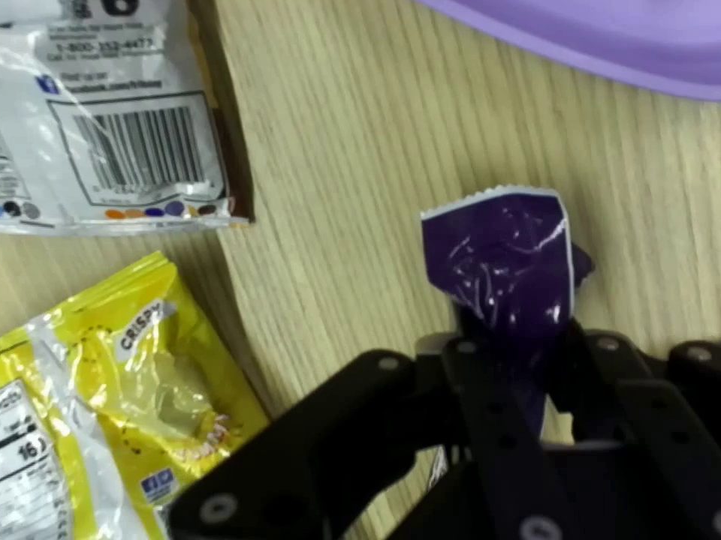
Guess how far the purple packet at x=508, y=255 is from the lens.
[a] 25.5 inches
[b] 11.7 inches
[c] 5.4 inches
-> c
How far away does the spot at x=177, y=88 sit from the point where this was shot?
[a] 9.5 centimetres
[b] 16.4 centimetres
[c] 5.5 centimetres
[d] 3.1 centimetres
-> b
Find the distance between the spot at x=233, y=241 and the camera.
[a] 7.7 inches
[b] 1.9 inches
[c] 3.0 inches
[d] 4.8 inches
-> a
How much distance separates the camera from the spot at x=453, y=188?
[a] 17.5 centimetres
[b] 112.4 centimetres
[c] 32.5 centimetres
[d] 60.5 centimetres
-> a
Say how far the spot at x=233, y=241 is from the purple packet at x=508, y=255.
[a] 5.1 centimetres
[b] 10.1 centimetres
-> b
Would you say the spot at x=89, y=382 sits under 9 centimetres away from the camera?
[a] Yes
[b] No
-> b
